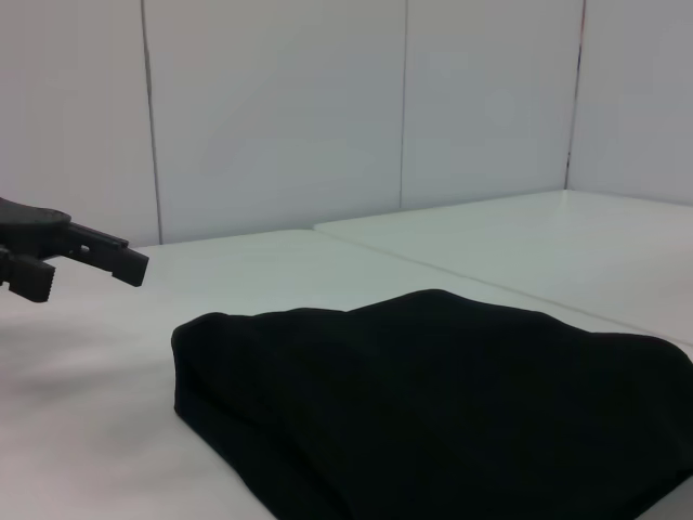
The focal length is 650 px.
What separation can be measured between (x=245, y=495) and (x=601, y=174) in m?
1.056

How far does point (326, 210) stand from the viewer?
0.980 metres

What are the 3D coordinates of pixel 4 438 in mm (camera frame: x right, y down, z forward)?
(-191, 97, 362)

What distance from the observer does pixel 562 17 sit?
3.789 feet

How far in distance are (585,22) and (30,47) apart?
2.987 ft

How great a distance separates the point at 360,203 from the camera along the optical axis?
101.4 centimetres

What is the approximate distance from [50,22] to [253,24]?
24.4 centimetres

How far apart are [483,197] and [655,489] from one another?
0.888m

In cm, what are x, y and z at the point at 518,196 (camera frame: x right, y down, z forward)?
(30.1, -11.8, 120.1)

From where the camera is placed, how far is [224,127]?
854 millimetres

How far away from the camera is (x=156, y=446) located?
357 mm

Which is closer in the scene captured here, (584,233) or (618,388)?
(618,388)

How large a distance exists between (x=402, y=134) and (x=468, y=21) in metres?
0.211

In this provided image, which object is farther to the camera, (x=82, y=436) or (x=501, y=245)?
(x=501, y=245)

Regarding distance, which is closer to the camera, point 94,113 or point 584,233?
point 94,113

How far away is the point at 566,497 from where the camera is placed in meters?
0.301

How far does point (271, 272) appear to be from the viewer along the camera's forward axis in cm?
69.6

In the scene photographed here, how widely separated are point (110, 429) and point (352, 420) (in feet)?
0.449

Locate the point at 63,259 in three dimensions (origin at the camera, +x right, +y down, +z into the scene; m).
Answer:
(-0.323, -0.002, 0.737)

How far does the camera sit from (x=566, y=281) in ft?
2.188

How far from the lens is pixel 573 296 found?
0.617 meters

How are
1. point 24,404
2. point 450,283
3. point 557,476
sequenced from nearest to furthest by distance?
1. point 557,476
2. point 24,404
3. point 450,283

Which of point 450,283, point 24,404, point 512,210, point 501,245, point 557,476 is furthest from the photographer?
point 512,210
